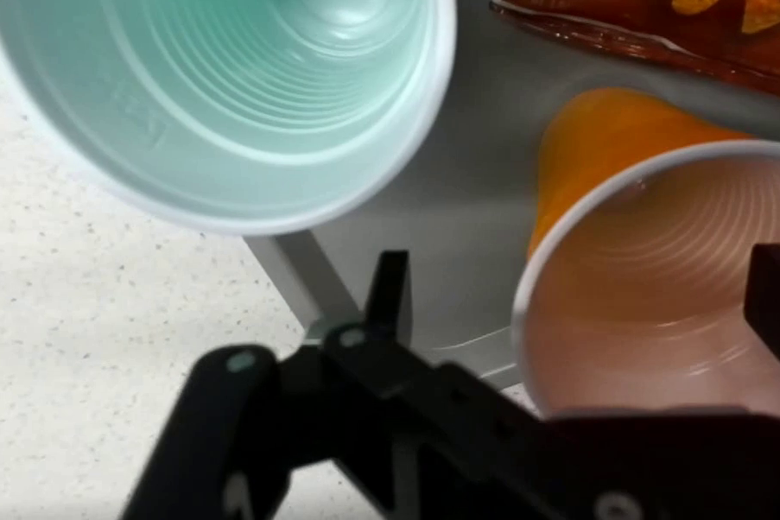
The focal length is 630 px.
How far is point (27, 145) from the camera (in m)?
0.26
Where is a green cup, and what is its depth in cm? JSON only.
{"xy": [317, 89], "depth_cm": 20.3}
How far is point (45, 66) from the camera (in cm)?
13.2
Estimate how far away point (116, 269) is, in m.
0.28
